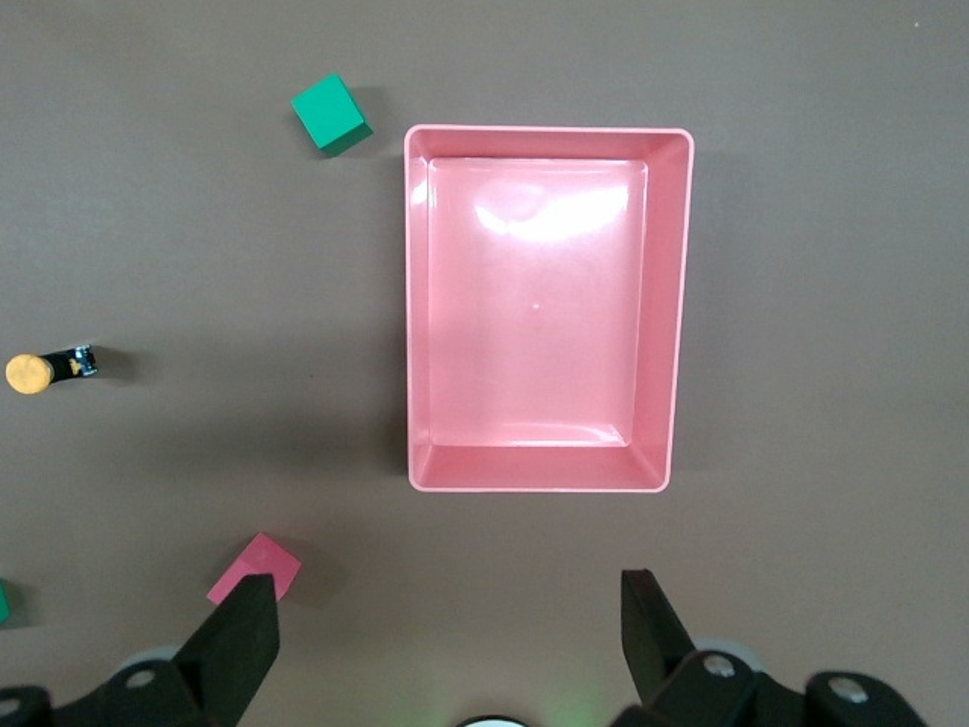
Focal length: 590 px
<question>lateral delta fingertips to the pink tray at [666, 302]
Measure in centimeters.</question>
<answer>Right 17.9 cm</answer>
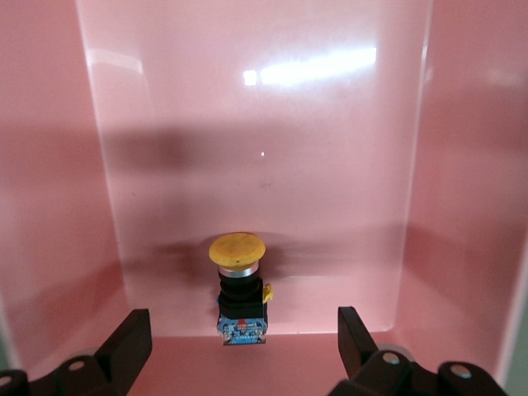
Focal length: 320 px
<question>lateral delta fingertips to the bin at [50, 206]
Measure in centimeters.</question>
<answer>Left 11.1 cm</answer>
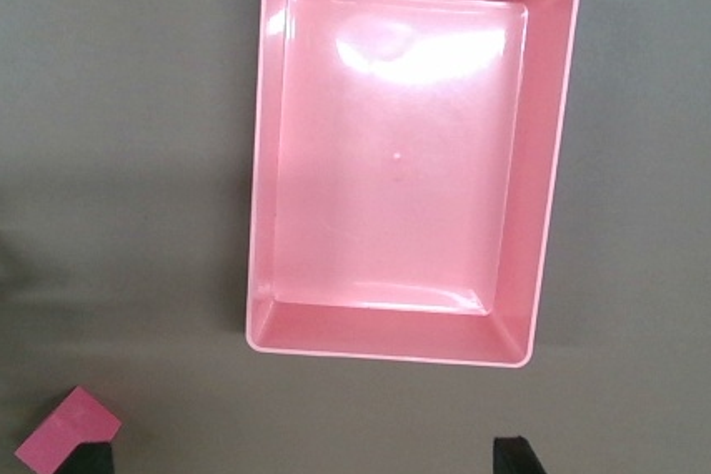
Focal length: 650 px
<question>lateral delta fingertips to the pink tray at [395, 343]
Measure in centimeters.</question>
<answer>Right 5.7 cm</answer>
